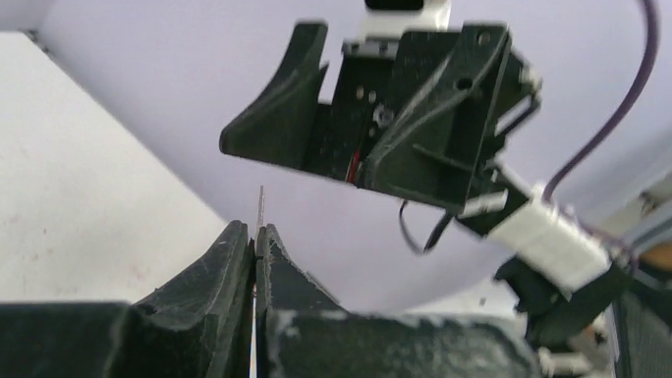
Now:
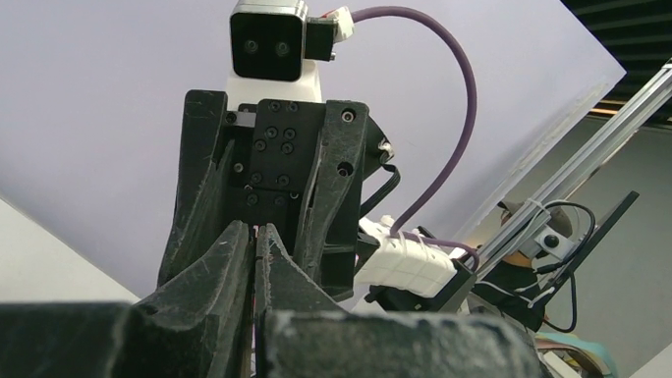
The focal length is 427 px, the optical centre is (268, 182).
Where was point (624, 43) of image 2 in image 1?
out of view
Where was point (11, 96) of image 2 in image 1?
[140, 32]
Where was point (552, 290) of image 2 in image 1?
out of view
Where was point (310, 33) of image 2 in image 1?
moved
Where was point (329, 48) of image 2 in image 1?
moved
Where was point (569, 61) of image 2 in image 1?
out of view
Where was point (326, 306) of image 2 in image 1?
on the gripper
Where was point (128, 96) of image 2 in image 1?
[247, 37]
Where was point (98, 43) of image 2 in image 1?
out of view
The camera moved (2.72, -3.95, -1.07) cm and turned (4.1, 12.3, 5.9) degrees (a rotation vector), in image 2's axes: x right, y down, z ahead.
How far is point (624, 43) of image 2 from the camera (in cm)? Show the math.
In image 1: out of view, so can't triangulate
Depth ≈ 281.2 cm
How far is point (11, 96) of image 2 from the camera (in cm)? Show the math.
In image 1: (140, 32)
Lens distortion: small
Corrected for the turn = (140, 32) rotated by (-4.1, -12.3, -5.9) degrees = (21, 73)
Shift in y = 73 - 96 = -23 px
Pixels from centre = 73 - 182 = -109 px
Depth = (focal length * move down - pixels from centre * move ahead) / shift = (427 * (-3.95) - (-109) * (-1.07)) / (-23) = (-1686.65 - 116.63) / (-23) = -1803.28 / (-23) = 78.4 cm
